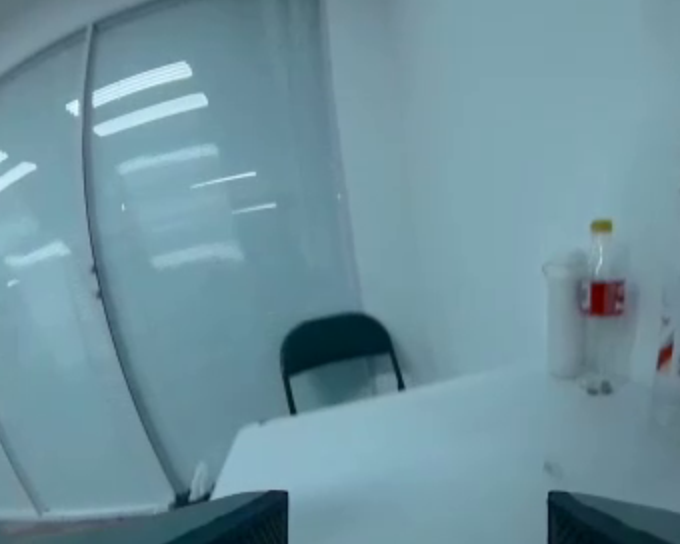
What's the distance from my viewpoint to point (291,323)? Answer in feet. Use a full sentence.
The range from the camera to point (291,323) is 4.3ft.
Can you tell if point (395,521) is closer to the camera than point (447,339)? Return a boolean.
true
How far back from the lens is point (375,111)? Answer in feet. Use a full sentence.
From where the picture was taken, point (375,111) is about 4.3ft away.
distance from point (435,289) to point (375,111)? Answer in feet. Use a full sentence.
The segment joining point (435,289) and point (375,111) has a length of 2.7ft.
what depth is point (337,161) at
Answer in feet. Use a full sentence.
The image puts point (337,161) at a depth of 4.4ft.
